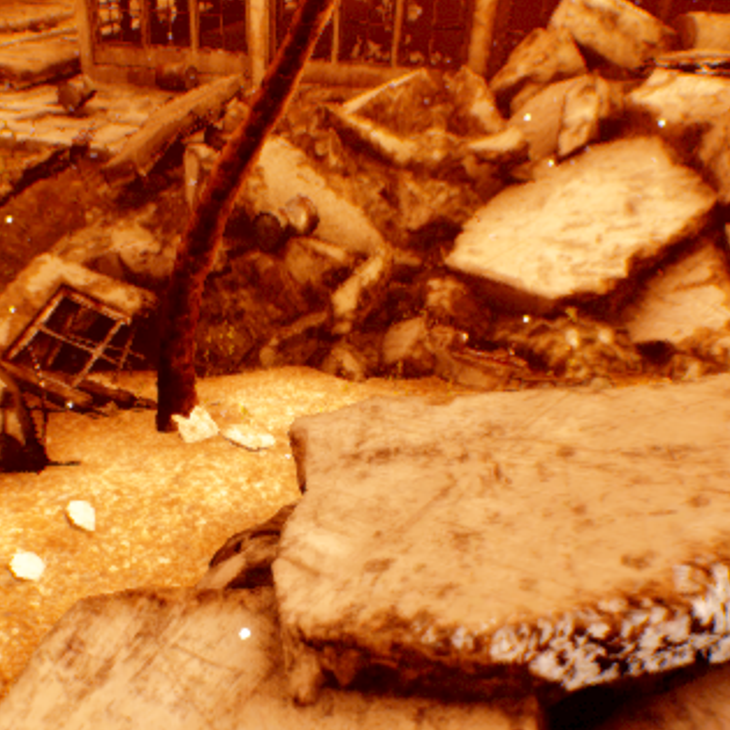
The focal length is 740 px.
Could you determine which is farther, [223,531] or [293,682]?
[223,531]

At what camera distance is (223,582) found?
4428 mm

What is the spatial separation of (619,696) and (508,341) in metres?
6.55

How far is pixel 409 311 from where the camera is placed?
10334 millimetres

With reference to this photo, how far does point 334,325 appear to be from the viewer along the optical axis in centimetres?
971

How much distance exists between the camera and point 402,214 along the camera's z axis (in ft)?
38.1

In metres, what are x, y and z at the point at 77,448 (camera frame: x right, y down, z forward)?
(-2.86, 0.82, 7.00)

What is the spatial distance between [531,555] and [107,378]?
626 cm

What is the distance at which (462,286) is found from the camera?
34.8ft

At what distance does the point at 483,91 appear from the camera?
1302 cm

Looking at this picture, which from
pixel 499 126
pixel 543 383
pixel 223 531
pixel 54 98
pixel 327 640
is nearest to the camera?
pixel 327 640

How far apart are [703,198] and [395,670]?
30.0ft

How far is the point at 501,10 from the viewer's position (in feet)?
54.3

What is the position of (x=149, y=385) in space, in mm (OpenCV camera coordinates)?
(-2594, 260, 8667)

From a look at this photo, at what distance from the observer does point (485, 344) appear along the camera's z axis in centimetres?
1004

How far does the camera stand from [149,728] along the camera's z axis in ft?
11.3

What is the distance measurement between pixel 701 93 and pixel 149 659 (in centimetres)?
1164

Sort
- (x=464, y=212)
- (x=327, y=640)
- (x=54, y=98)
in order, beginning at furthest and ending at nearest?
(x=54, y=98)
(x=464, y=212)
(x=327, y=640)

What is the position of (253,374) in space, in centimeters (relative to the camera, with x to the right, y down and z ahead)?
(-140, 14, 913)

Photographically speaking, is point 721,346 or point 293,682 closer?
point 293,682

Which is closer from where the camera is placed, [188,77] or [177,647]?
[177,647]

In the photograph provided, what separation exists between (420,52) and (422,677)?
21.5 m

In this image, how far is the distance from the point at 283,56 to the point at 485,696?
5.15 metres
